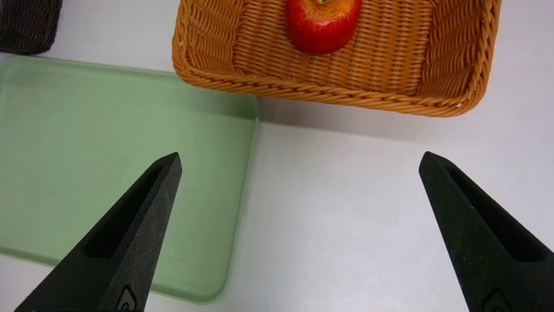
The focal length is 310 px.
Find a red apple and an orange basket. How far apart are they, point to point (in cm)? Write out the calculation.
Red apple: pixel (320, 20), depth ≈ 30.1 cm
Orange basket: pixel (410, 68), depth ≈ 35.1 cm
Offset in the image plane ≈ 11.3 cm
Depth offset = 35.1 - 30.1 = 5.0 cm
Distance = sqrt(offset in the image plane^2 + depth offset^2) = sqrt(11.3^2 + 5.0^2) = 12.4 cm
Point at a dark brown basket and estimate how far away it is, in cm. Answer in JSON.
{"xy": [11, 27], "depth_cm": 36.8}
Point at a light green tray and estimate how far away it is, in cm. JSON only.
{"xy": [84, 120], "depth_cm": 41.7}
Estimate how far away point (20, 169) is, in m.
0.424
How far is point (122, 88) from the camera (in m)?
0.413
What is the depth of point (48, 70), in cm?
43.1
